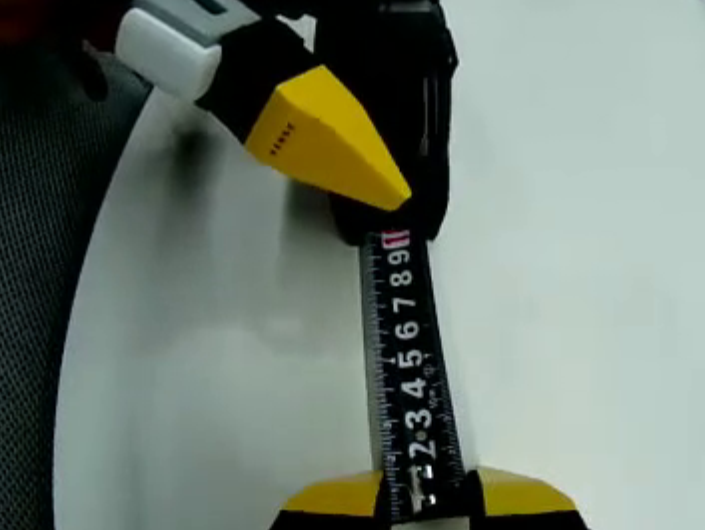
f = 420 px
How far away does the tape measure @ (410, 401) sit from the point where this was shot?
A) 7.1 centimeters
B) 12.8 centimeters
=> B) 12.8 centimeters
Does the tape measure @ (410, 401) fit in 4 centimeters of space side to side?
A) Yes
B) No
=> A) Yes
